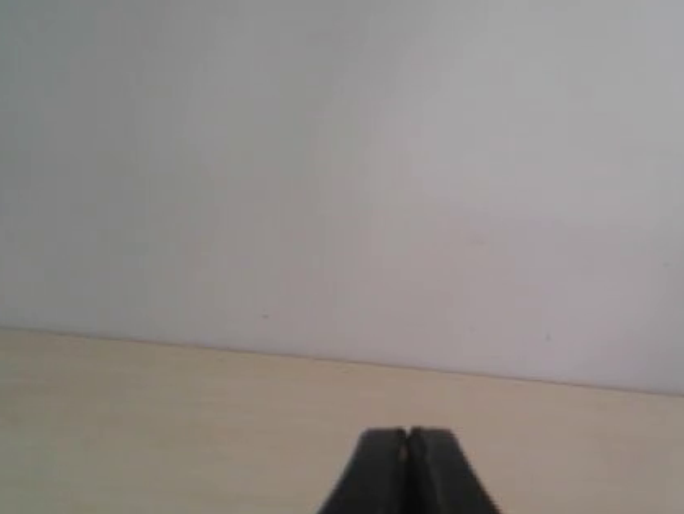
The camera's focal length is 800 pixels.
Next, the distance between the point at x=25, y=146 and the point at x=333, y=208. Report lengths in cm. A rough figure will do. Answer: I get 24 centimeters.
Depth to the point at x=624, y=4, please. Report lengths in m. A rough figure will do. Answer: 0.60 meters, roughly.
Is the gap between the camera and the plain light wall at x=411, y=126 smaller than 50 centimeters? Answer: No.
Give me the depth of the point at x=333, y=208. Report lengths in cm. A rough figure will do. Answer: The depth is 66 centimeters.
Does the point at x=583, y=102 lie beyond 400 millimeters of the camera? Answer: Yes.
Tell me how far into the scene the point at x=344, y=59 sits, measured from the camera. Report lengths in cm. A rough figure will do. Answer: It's about 62 centimeters away.
